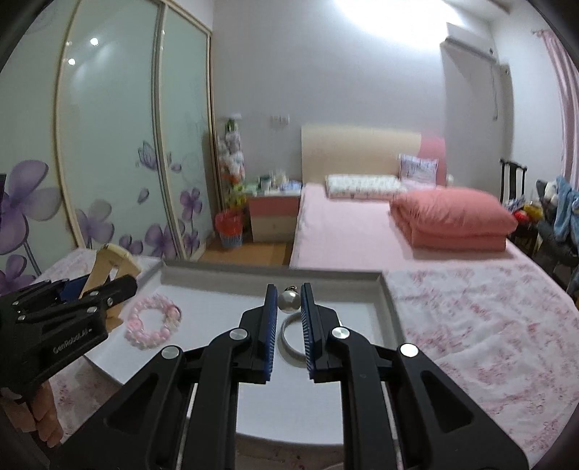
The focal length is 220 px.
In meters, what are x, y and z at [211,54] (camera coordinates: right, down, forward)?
(-0.803, -1.864, 1.628)

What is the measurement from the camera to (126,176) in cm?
99.3

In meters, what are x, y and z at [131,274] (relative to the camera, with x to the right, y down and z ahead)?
(-0.127, 0.032, 0.146)

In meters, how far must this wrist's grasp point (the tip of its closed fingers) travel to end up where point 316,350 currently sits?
0.06

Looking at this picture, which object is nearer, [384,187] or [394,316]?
[394,316]

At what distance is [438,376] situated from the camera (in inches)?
1.79

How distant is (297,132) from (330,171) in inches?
18.72

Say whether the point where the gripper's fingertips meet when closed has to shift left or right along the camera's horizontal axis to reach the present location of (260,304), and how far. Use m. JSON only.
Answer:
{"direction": "left", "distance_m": 0.037}

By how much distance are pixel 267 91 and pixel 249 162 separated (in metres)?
0.73

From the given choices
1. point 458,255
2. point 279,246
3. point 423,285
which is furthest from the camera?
point 279,246

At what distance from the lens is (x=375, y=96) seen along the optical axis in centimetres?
168.0

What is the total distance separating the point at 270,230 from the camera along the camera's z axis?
6.448ft

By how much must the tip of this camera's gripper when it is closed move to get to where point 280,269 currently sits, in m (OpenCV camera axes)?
(-0.012, 0.008, 0.157)

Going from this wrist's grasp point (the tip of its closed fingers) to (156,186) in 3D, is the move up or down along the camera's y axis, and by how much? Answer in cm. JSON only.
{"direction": "up", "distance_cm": 36.6}

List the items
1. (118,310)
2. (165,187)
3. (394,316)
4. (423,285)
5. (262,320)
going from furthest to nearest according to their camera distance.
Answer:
(165,187)
(423,285)
(394,316)
(118,310)
(262,320)

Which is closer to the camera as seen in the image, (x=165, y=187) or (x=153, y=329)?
(x=153, y=329)

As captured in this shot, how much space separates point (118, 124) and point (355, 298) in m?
1.37

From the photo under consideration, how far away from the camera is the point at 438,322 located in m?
0.21

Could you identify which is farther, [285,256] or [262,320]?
[285,256]

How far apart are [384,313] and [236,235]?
5.905 ft

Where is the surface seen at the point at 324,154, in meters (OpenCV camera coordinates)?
(0.318, -0.729, 1.910)

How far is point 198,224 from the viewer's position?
6.058 ft

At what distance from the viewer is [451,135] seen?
1678mm

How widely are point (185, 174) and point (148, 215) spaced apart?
0.52 metres

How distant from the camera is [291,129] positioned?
1.91m

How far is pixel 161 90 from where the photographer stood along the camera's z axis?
1107 mm

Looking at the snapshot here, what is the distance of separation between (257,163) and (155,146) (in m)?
1.04
